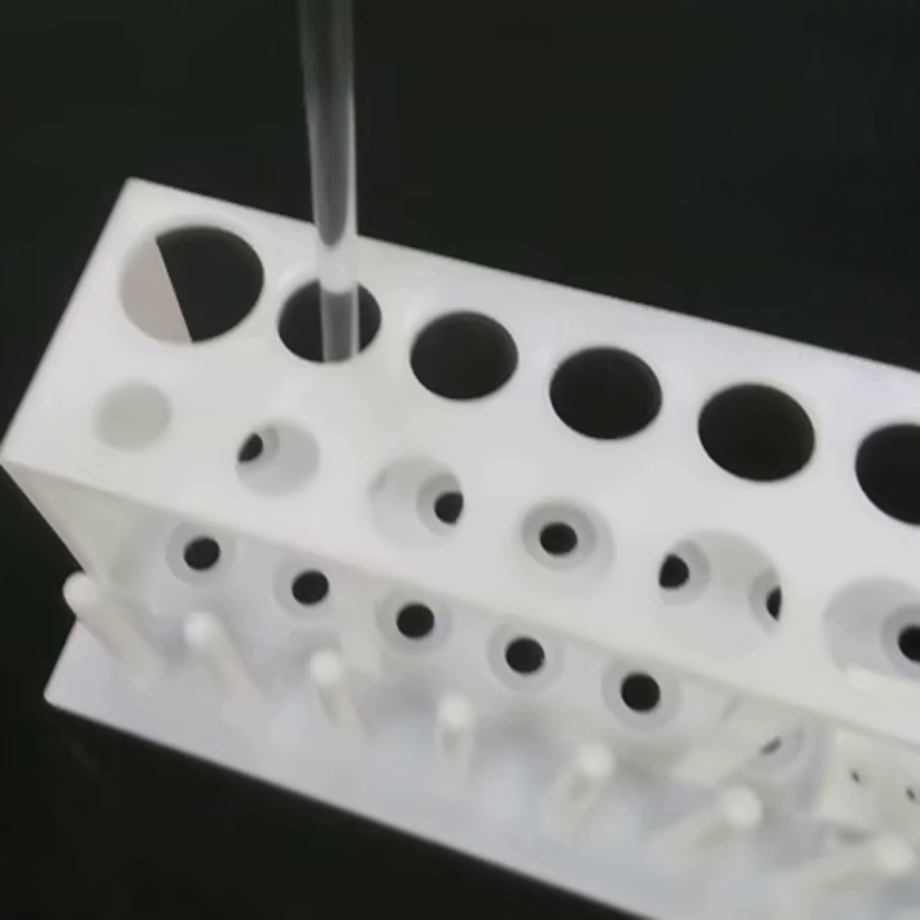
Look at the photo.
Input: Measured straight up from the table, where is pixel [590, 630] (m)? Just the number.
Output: 0.09
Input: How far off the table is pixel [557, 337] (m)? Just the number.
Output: 0.09
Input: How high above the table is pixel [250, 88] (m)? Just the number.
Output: 0.00
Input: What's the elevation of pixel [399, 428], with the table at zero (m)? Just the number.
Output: 0.09
